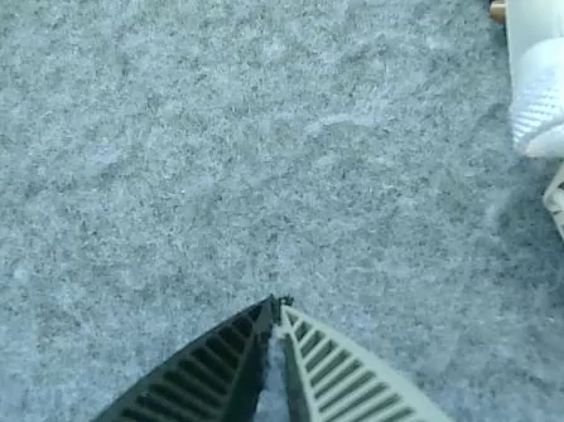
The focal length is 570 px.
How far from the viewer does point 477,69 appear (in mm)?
138

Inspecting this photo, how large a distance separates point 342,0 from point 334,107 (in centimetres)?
2.9

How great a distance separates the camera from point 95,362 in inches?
5.94

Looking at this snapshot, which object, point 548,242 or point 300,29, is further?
point 300,29

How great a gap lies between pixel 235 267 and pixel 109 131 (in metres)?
0.05

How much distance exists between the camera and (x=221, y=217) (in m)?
0.15

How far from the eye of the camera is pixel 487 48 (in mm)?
138

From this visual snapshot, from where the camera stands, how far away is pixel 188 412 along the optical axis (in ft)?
0.31

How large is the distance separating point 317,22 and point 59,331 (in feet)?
0.35

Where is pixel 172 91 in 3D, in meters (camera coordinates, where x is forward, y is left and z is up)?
(0.158, 0.030, 0.033)

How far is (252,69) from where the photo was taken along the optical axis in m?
0.15

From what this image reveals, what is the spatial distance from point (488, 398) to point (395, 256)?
38mm

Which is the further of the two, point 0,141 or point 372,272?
point 0,141

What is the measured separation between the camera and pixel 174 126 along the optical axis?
15.6 centimetres

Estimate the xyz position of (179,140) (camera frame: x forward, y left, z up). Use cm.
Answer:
(15.5, 2.8, 1.9)

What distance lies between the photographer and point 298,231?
14.3 cm

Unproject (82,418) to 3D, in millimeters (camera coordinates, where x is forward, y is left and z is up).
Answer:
(149, 52, -55)

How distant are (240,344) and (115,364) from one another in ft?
0.16

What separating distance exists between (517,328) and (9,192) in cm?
14.0

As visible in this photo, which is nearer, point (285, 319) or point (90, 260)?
point (285, 319)

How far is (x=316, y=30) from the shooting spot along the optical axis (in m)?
0.15
